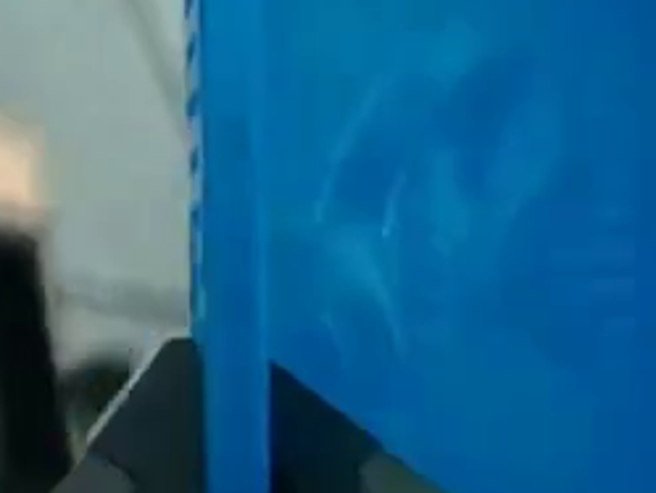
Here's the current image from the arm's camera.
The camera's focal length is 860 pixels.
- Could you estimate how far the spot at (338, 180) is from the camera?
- Roughly 18.0 centimetres.
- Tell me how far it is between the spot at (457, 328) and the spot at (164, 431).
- Best guess: 11.8 centimetres.
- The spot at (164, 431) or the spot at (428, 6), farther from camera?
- The spot at (428, 6) is the more distant one.
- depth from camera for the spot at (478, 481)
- About 18.7 centimetres.
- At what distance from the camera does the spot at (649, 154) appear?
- About 21.0 centimetres.
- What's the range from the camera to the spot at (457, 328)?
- Depth: 18.9 centimetres.
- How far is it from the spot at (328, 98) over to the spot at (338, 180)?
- approx 1.7 centimetres
